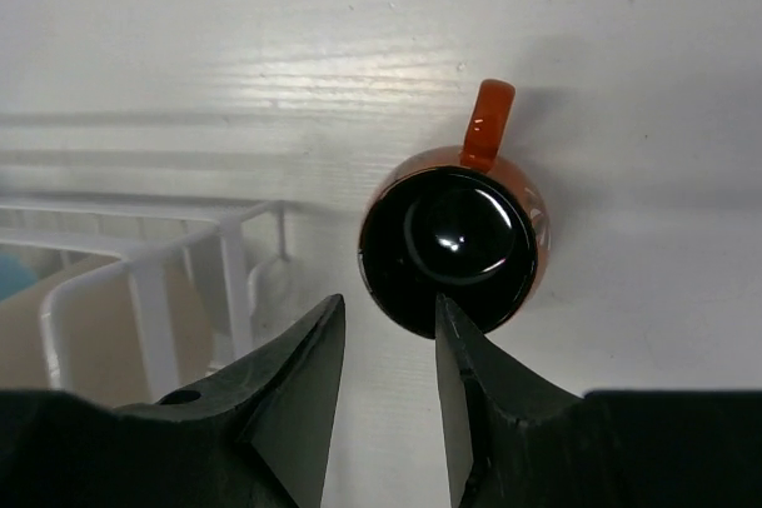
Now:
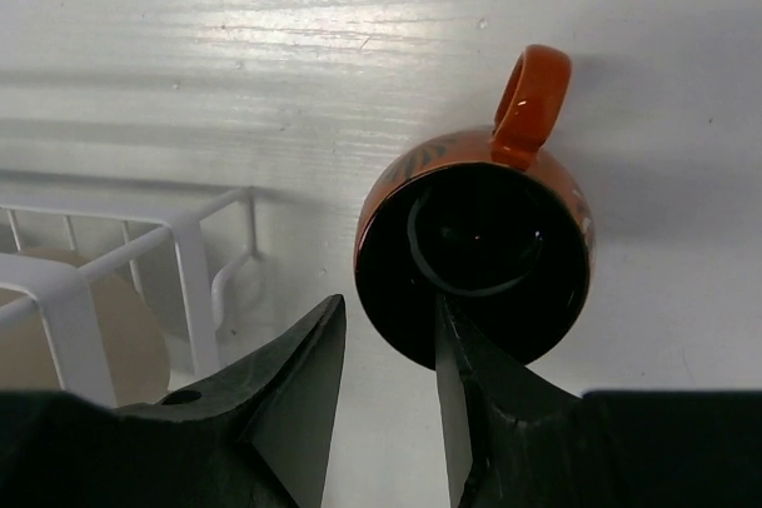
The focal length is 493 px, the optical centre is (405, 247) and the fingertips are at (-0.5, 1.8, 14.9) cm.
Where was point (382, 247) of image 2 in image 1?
[380, 242]
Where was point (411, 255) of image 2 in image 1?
[406, 251]
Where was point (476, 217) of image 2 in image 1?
[459, 218]
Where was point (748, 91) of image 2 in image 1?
[670, 112]
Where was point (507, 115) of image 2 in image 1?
[470, 130]
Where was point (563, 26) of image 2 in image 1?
[522, 66]
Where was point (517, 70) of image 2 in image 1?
[478, 98]
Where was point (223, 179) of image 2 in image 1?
[258, 194]
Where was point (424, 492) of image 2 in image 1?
[430, 475]
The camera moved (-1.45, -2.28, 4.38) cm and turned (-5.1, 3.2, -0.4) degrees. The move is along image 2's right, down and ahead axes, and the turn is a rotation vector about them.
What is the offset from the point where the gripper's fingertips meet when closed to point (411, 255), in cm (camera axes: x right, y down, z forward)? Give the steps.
Match in image 1: (406, 251)
Lens distortion: small
With the camera's turn undone = (406, 251) rotated by (5.1, -3.2, 0.4) degrees = (379, 207)
Disparity in y = 207 − 255 = -48 px
Pixels from centre = 207 − 247 = -40 px
Depth = (focal length × move down − pixels from centre × move ahead) / disparity = (493 × (-2.28) − (-40) × 4.38) / (-48) = (-1124.04 − (-175.2)) / (-48) = -948.84 / (-48) = 19.8 cm
Right of the camera = (x − centre x) × depth / focal length = (411 − 405) × 19.8 / 493 = 0.2 cm
Down from the camera = (y − centre y) × depth / focal length = (255 − 247) × 19.8 / 493 = 0.3 cm
Offset = (right, down, depth) − fingertips = (0.2, 0.3, 19.8) − (-0.5, 1.8, 14.9) = (0.7, -1.5, 4.9) cm
Would closing now pinch that exact spot? no
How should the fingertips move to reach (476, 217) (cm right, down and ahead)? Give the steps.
Match in image 1: (459, 218)
Lens distortion: small
With the camera's turn undone = (459, 218) rotated by (5.1, -3.2, 0.4) degrees = (432, 174)
Disparity in x = 432 − 476 = -44 px
Pixels from centre = 432 − 405 = 27 px
Depth = (focal length × move right − pixels from centre × move ahead) / disparity = (493 × (-1.45) − 27 × 4.38) / (-44) = (-714.85 − 118.26) / (-44) = -833.11 / (-44) = 18.9 cm
Right of the camera = (x − centre x) × depth / focal length = (476 − 405) × 18.9 / 493 = 2.7 cm
Down from the camera = (y − centre y) × depth / focal length = (217 − 247) × 18.9 / 493 = -1.2 cm
Offset = (right, down, depth) − fingertips = (2.7, -1.2, 18.9) − (-0.5, 1.8, 14.9) = (3.2, -3.0, 4.0) cm
Would closing now pinch that exact spot? no
